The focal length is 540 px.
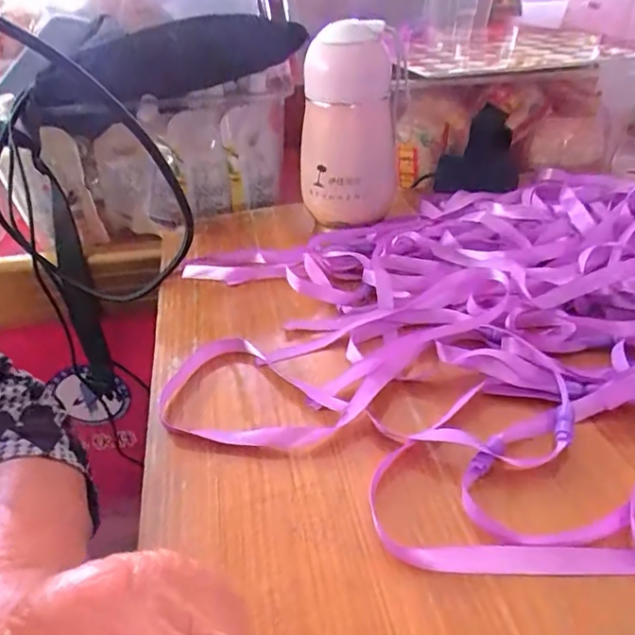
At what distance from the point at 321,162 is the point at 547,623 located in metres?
0.34

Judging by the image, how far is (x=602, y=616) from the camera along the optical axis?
7.66 inches

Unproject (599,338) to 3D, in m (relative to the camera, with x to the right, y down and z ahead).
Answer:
(0.159, 0.012, 0.305)

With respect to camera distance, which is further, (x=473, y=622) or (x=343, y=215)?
(x=343, y=215)

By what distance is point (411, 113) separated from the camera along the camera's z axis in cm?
53.4

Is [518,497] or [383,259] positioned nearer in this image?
[518,497]

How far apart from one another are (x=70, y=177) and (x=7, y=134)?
0.07 metres

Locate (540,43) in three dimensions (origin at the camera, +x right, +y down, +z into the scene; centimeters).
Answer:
(21.7, -26.7, 53.0)

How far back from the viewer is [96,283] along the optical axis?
53.0 cm

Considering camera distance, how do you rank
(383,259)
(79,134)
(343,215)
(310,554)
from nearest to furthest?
(310,554), (383,259), (343,215), (79,134)

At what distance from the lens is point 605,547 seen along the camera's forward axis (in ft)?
0.70

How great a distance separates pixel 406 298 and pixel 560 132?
35.0 centimetres

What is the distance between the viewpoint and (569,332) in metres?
0.31

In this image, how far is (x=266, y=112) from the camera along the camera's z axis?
0.51 m

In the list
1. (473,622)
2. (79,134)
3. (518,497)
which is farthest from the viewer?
(79,134)

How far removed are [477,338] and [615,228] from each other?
0.421 ft

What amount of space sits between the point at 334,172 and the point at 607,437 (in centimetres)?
26.4

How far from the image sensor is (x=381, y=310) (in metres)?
0.34

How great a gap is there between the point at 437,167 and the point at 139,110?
0.28 m

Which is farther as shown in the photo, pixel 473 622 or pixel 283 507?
pixel 283 507

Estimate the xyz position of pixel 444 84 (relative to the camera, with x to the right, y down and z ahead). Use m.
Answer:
(0.118, -0.216, 0.502)

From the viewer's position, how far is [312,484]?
0.25m

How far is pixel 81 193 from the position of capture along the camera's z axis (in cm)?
52.0
